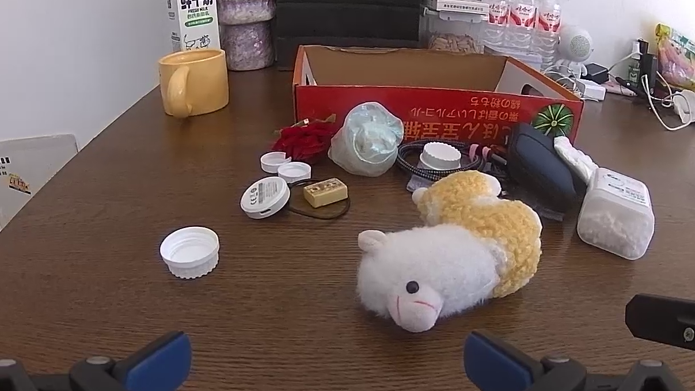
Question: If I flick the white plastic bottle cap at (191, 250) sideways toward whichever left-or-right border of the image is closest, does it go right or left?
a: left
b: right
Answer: a: left

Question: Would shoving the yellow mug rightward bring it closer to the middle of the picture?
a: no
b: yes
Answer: b: yes

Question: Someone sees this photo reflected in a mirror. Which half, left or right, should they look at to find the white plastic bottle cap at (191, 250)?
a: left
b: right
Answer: b: right

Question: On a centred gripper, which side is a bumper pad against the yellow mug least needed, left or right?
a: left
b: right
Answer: b: right

